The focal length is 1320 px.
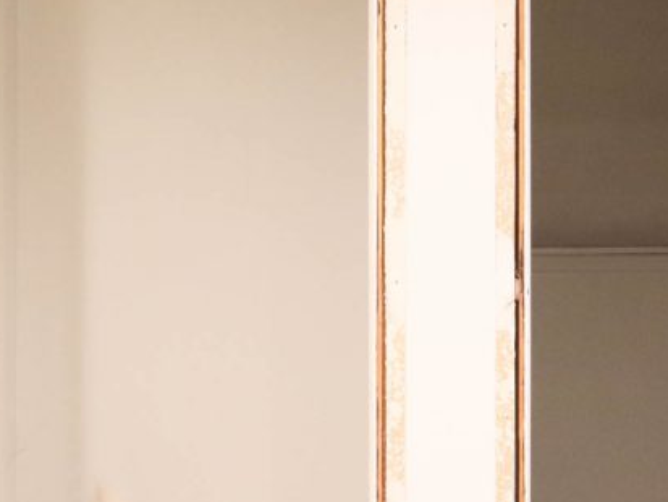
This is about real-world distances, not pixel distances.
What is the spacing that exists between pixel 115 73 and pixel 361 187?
2.33 feet

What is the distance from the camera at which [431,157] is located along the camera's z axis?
253 cm

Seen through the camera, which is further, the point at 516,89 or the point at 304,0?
the point at 304,0

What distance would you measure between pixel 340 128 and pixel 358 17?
0.97 ft

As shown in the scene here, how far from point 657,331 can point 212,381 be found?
7.59 ft

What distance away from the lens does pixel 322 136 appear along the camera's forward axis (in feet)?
11.5

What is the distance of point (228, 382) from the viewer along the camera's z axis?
138 inches

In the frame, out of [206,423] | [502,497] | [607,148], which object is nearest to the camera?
[502,497]

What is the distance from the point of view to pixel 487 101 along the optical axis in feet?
8.29

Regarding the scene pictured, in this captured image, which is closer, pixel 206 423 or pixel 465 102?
pixel 465 102

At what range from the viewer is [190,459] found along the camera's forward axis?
3.50 m

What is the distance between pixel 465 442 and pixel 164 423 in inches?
48.3

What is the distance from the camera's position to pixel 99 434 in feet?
11.5

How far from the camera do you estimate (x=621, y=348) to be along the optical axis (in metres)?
5.17

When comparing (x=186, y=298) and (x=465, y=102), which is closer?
(x=465, y=102)

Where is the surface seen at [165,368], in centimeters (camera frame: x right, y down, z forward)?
(-45, 31, 351)

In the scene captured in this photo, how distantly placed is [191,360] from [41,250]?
19.3 inches

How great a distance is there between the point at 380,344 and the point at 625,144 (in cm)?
308

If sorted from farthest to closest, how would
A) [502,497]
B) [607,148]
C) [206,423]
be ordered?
[607,148] > [206,423] > [502,497]

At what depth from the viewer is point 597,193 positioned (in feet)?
17.5

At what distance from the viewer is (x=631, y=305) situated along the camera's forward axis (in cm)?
519

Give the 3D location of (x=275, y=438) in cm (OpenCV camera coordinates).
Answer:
(-16, 50, 349)

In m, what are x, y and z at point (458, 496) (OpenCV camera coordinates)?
(0.24, 0.47, 2.50)
